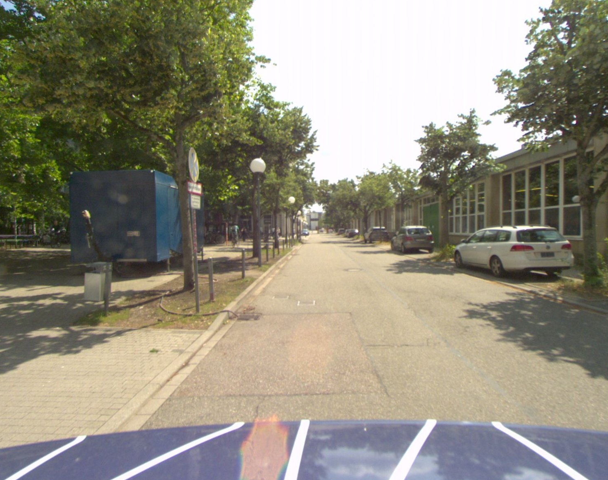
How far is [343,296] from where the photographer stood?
9.18 metres

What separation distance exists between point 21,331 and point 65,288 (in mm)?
3536

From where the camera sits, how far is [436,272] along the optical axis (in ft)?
44.6

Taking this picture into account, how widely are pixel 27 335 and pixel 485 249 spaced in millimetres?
11282

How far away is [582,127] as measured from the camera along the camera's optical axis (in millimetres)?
8089

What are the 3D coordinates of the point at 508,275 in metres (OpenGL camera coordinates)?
(5.60, -0.97, -10.17)

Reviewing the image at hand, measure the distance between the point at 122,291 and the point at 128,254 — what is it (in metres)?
1.68

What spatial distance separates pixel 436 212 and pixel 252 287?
908 inches

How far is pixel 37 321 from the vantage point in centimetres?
658

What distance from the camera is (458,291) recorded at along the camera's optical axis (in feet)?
31.2

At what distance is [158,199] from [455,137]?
12.0 meters

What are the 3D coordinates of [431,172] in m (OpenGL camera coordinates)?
(6.37, 3.36, -18.54)

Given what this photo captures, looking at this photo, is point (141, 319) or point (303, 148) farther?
point (303, 148)

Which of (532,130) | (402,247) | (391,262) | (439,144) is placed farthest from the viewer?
(402,247)

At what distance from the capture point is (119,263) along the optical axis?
10.5 meters

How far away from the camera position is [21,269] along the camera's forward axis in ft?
43.5

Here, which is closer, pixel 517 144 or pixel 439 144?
pixel 517 144

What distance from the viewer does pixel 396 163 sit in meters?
25.4

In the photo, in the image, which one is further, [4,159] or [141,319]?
[4,159]

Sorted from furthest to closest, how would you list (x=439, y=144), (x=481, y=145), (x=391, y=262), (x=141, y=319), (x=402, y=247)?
(x=402, y=247), (x=391, y=262), (x=439, y=144), (x=481, y=145), (x=141, y=319)

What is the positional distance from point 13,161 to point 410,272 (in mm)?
12376

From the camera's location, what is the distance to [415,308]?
7719mm

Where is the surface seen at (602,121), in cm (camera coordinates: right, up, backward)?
(688, 274, -851)
